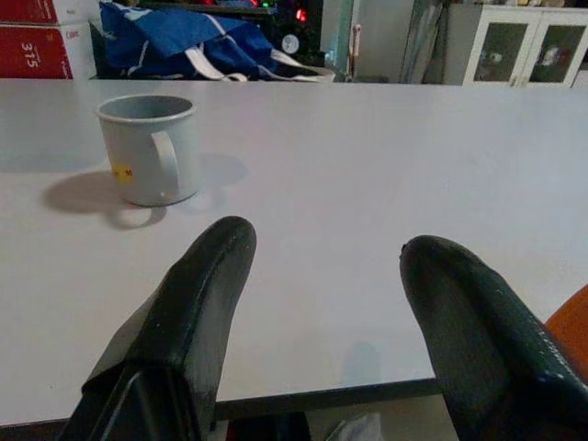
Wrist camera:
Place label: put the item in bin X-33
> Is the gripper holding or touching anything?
No, the gripper's fingers are open with nothing between them.
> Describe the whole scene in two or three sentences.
Two dark gripper fingers reach over a white tabletop with a pale mug standing on the left and part of an orange object at the right edge. Behind the table are red and white boxes, a blue bag with white straps and a white cabinet with glass-paned doors.
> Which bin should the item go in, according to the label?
Bin X-33
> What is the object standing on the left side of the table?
A light grey mug
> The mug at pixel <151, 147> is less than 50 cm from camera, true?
yes
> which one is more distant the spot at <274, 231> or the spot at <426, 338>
The more distant is the spot at <274, 231>.
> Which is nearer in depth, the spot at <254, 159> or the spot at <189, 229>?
The spot at <189, 229> is closest.
